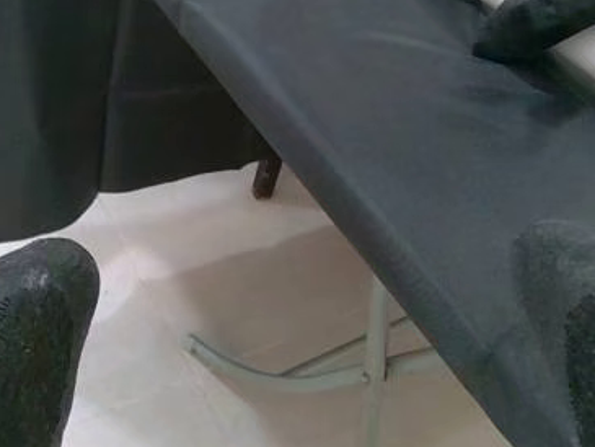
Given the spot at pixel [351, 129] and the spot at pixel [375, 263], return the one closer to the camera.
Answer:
Depth-wise, of the spot at pixel [351, 129] and the spot at pixel [375, 263], the nearer is the spot at pixel [375, 263].
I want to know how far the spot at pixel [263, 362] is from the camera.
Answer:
The depth of the spot at pixel [263, 362] is 96.0 centimeters.
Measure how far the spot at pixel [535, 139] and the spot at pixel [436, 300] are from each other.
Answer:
The direct distance between the spot at pixel [535, 139] and the spot at pixel [436, 300] works out to 11.2 centimeters.
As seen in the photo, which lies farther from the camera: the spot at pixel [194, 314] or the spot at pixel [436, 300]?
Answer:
For the spot at pixel [194, 314] versus the spot at pixel [436, 300], the deeper object is the spot at pixel [194, 314].
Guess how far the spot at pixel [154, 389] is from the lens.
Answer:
Looking through the camera, the spot at pixel [154, 389] is about 89.4 centimeters away.
